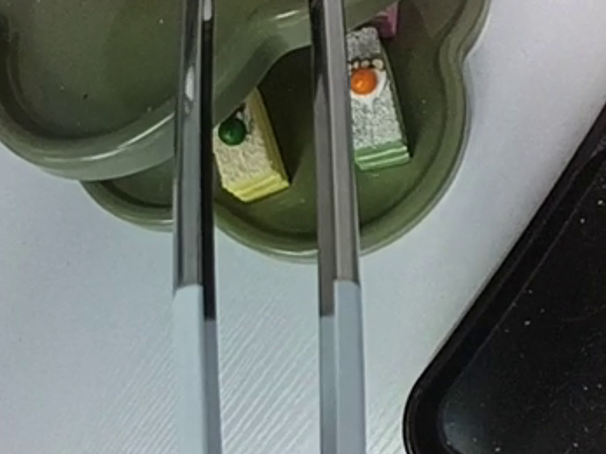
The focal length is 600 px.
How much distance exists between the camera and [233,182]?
0.304 meters

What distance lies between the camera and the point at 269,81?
342mm

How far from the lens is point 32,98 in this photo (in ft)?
0.713

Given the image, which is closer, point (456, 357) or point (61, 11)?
point (61, 11)

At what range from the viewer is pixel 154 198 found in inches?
13.46

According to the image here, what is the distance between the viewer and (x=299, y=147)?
1.077 ft

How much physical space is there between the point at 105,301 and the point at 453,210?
0.690ft

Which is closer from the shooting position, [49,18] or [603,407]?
[49,18]

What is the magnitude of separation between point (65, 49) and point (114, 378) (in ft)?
0.662

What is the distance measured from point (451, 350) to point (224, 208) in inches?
5.63

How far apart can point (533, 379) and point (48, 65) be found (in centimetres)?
26.4

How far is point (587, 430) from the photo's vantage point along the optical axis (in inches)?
10.37

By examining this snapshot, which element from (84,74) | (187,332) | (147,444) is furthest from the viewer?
(147,444)

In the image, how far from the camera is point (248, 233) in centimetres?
31.9

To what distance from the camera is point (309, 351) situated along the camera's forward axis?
311 mm

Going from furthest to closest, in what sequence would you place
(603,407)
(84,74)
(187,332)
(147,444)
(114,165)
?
(147,444) > (603,407) > (84,74) > (114,165) > (187,332)

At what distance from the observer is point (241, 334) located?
324 mm

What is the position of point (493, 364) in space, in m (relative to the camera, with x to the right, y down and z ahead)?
(0.095, 0.068, 0.283)

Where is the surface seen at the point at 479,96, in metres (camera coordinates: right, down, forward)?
(0.095, -0.071, 0.311)

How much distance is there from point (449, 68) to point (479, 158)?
0.049m

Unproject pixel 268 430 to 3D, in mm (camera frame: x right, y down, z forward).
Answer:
(-18, 109, 309)

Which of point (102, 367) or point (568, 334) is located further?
point (102, 367)
